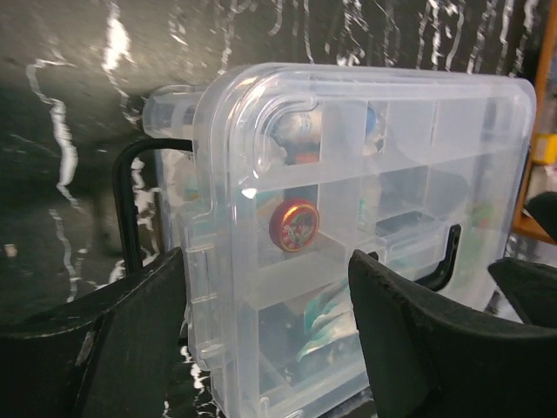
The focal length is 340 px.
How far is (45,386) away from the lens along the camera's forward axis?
5.8 cm

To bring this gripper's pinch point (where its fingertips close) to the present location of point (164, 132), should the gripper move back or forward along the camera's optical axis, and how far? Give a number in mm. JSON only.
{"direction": "forward", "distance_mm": 46}

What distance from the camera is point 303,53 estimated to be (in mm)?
261

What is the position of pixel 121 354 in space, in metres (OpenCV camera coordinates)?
(-0.036, 0.034, 0.081)

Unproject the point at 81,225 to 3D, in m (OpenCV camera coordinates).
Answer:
(-0.119, 0.009, 0.211)

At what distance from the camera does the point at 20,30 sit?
170 millimetres

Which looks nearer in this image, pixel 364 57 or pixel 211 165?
pixel 211 165

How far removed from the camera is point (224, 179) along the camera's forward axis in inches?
4.66

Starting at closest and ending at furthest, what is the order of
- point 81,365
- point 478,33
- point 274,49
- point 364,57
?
point 81,365 → point 274,49 → point 364,57 → point 478,33

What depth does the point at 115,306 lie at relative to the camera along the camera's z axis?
0.265 ft

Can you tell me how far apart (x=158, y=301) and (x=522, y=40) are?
1.725 ft

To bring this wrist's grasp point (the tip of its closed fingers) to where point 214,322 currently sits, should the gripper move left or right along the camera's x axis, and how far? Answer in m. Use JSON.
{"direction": "left", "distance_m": 0.022}

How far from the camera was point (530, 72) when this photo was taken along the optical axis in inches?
17.78

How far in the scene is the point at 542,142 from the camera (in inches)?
18.69

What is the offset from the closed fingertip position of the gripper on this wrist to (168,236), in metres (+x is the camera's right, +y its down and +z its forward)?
(-0.072, -0.001, 0.094)

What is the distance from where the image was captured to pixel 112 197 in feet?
0.714

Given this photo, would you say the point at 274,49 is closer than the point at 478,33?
Yes

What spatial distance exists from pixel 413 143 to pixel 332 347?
0.112 meters

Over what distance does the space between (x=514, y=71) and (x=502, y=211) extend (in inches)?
12.08

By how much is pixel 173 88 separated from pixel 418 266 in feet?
0.610

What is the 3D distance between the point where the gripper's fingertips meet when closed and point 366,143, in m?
0.065

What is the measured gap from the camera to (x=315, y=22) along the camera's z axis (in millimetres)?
259

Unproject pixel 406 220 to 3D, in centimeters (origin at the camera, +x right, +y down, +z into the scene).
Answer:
(7.2, 0.5, 18.3)

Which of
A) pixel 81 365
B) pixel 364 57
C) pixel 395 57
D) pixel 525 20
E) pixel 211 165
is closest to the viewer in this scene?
pixel 81 365

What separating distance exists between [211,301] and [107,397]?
6.4 centimetres
